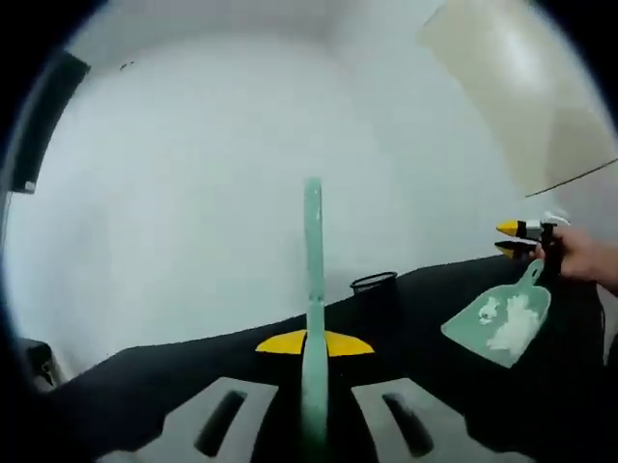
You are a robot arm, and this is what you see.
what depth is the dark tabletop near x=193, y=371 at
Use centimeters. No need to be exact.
~27 cm
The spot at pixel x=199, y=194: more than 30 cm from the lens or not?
yep
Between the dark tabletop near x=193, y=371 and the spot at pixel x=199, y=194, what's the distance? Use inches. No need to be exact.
~20 in
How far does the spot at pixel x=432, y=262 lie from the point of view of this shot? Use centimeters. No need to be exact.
~76 cm
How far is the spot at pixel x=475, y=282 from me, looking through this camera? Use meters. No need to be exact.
~0.36 m
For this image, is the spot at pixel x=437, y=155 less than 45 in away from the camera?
yep
